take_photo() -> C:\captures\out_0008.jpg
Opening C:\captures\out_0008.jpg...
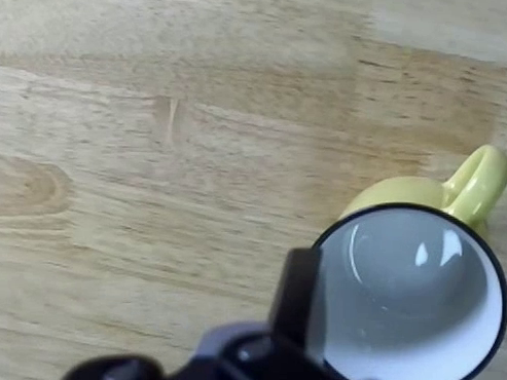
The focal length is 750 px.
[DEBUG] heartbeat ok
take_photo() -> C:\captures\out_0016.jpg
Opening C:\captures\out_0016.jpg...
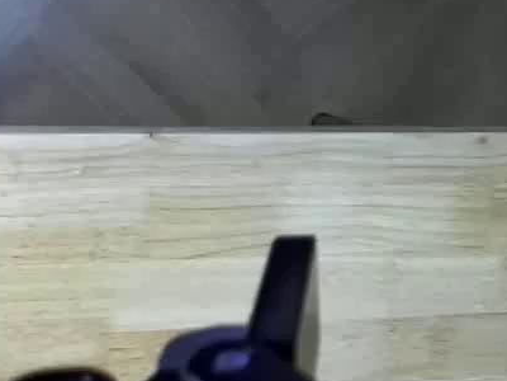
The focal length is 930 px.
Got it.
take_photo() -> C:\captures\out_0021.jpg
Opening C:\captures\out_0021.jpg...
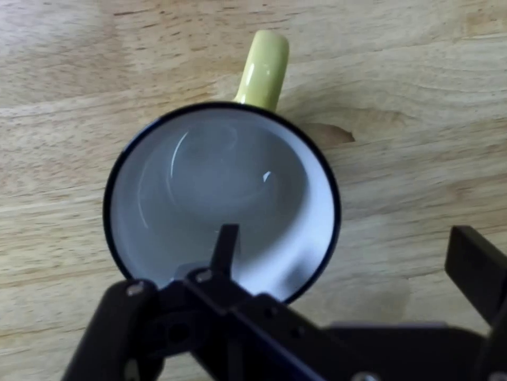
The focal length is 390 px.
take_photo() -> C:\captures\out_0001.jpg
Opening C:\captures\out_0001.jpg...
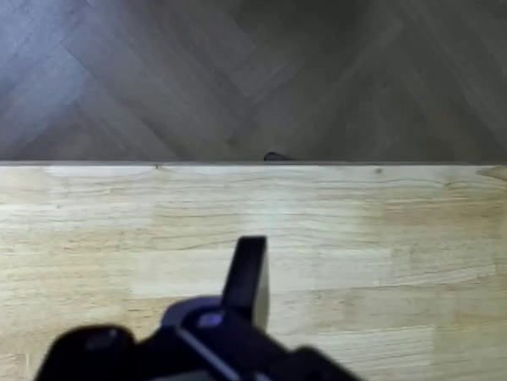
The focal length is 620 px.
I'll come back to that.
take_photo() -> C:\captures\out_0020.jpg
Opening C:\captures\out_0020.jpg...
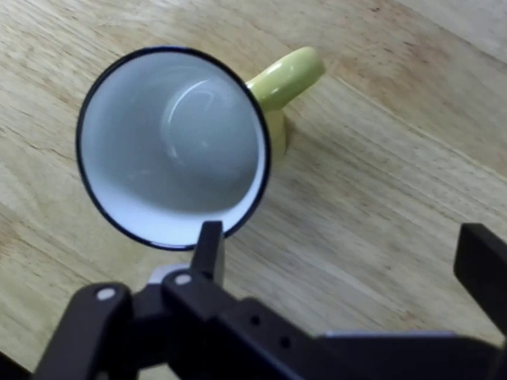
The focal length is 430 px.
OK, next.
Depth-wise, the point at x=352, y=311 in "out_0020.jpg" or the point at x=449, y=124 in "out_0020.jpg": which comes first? the point at x=449, y=124 in "out_0020.jpg"
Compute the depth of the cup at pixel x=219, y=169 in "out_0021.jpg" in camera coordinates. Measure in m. about 0.233 m
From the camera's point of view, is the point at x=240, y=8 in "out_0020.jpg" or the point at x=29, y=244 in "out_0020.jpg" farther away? the point at x=29, y=244 in "out_0020.jpg"
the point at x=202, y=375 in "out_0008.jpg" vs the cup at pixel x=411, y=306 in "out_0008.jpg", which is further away the cup at pixel x=411, y=306 in "out_0008.jpg"
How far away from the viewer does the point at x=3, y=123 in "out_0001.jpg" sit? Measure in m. about 1.308 m
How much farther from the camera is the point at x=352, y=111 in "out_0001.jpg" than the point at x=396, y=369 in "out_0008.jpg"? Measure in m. 1.049 m
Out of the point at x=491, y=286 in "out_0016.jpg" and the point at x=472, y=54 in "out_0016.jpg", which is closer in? the point at x=491, y=286 in "out_0016.jpg"
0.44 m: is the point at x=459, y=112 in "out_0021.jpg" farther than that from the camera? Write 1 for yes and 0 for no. 0
